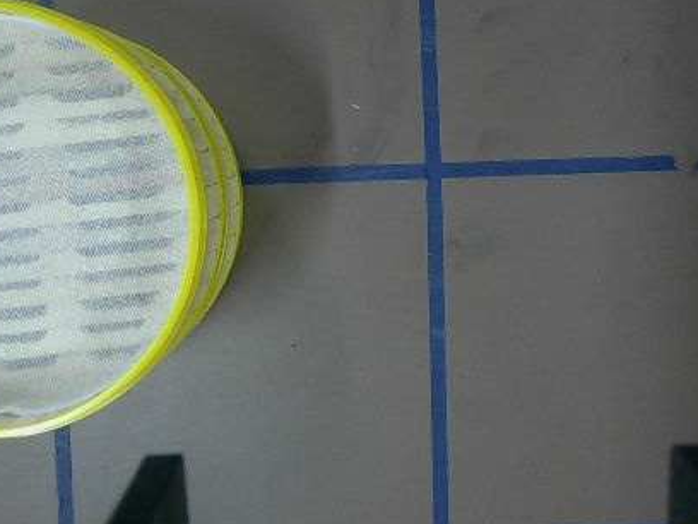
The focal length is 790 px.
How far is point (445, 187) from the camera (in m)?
0.502
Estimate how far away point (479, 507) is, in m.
0.511
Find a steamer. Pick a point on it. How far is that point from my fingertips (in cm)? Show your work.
Where the fingertips would meet: at (422, 465), depth: about 16.0 cm
Steamer: at (9, 209), depth: about 41.9 cm
Ahead = object depth - fingertip depth = 41.9 - 16.0 = 25.9 cm
Right of the fingertips: about -20.2 cm
Down from the fingertips: about -3.8 cm
Total distance = sqrt(ahead^2 + right^2 + down^2) = sqrt(25.9^2 + (-20.2)^2 + (-3.8)^2) = 33.1 cm
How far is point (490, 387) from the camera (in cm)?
50.8
